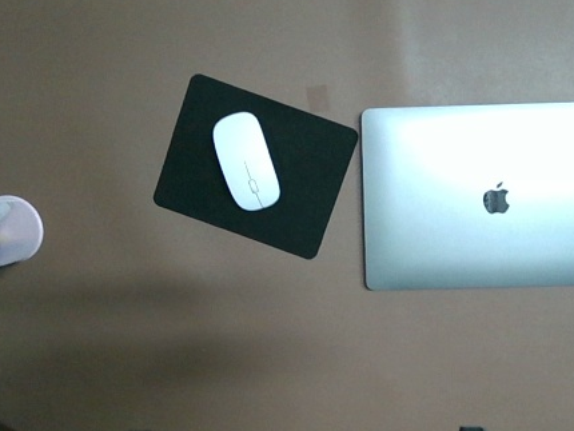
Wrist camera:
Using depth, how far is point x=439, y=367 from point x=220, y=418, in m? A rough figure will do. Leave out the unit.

0.28

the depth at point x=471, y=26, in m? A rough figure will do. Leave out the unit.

0.58

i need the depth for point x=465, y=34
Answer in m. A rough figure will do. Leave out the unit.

0.58

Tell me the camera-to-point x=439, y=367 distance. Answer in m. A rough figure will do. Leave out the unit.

0.61

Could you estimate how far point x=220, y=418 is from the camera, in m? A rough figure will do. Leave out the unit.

0.65

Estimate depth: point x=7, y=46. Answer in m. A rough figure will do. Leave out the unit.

0.66

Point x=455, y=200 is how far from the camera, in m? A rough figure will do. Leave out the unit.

0.59

